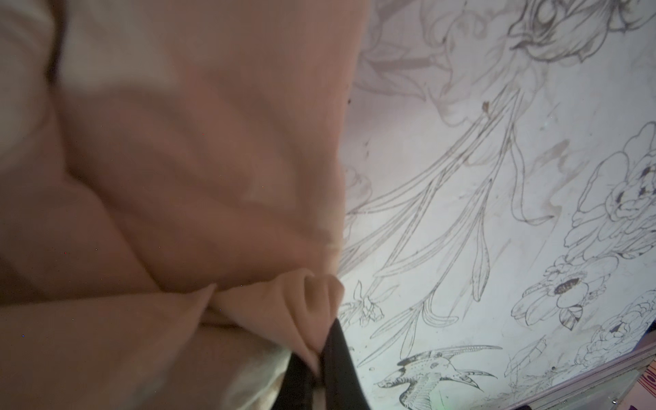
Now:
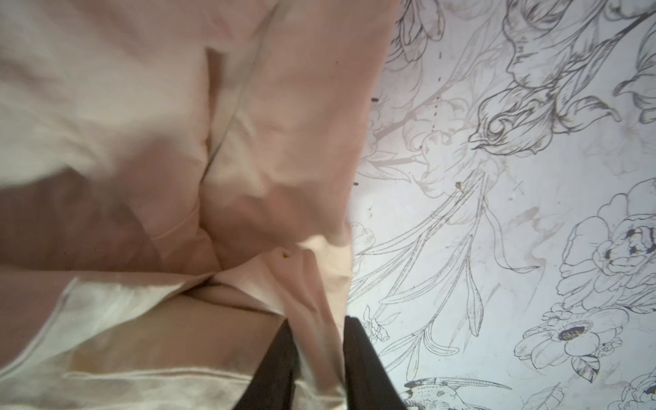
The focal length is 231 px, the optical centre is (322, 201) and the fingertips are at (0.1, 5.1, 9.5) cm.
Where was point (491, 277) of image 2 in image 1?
[503, 232]
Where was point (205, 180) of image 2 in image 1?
[60, 75]
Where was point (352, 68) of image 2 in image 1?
out of view
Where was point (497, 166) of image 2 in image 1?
[536, 78]
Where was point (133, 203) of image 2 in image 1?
out of view
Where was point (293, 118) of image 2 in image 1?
out of view
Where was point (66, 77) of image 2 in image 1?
out of view
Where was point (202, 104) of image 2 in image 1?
out of view
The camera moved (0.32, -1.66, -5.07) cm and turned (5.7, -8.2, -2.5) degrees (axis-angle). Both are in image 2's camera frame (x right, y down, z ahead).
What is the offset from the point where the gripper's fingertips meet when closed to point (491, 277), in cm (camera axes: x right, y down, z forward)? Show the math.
Same point in image 1: (503, 232)
Lens distortion: small
Without the rotation = (503, 232) rotated by (-5.7, 8.2, 2.5) degrees = (566, 272)
Shift in x = 566 − 491 = 75 px
Pixels from centre = 566 − 322 = 244 px
Depth = (focal length × move right − pixels from centre × move ahead) / shift = (231 × 0.32 − 244 × (-5.07)) / 75 = (73.92 − (-1237.08)) / 75 = 1311 / 75 = 17.5 cm
Right of the camera ≈ 12.9 cm
Down from the camera ≈ 5.4 cm
From the fingertips = (right, down, depth) − fingertips = (12.9, 5.4, 17.5) − (0.1, 5.1, 9.5) = (12.8, 0.3, 8.0) cm
Is that point where the fingertips would close? no
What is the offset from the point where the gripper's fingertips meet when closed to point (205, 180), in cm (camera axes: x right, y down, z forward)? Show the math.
Same point in image 1: (60, 75)
Lens distortion: small
Without the rotation = (60, 75) rotated by (-5.7, 8.2, 2.5) degrees = (139, 108)
Shift in y = 108 − 180 = -72 px
Pixels from centre = 108 − 201 = -93 px
Depth = (focal length × move down − pixels from centre × move ahead) / shift = (231 × (-1.66) − (-93) × (-5.07)) / (-72) = (-383.46 − 471.51) / (-72) = -854.97 / (-72) = 11.9 cm
Right of the camera = (x − centre x) × depth / focal length = (205 − 322) × 11.9 / 231 = -6.0 cm
Down from the camera = (y − centre y) × depth / focal length = (180 − 201) × 11.9 / 231 = -1.1 cm
From the fingertips = (right, down, depth) − fingertips = (-6.0, -1.1, 11.9) − (0.1, 5.1, 9.5) = (-6.1, -6.2, 2.4) cm
Is that point where the fingertips would close? no
